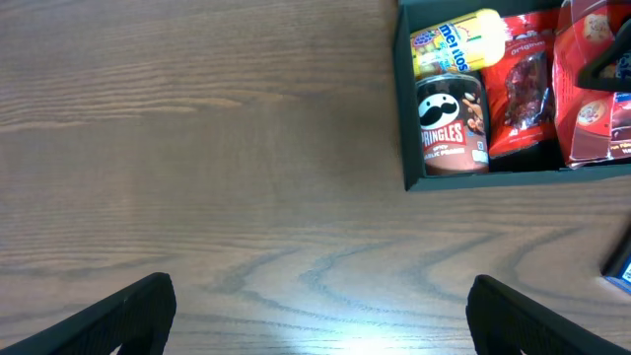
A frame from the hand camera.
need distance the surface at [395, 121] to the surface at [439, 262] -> 16.6 centimetres
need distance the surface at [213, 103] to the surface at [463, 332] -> 39.3 centimetres
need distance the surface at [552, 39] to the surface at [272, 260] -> 37.5 centimetres
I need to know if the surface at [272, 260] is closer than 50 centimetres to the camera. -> Yes
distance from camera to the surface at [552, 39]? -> 32.1 centimetres
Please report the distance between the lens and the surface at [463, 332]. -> 32.9 centimetres
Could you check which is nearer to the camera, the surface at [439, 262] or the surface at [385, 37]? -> The surface at [439, 262]
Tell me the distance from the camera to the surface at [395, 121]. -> 37.9 centimetres
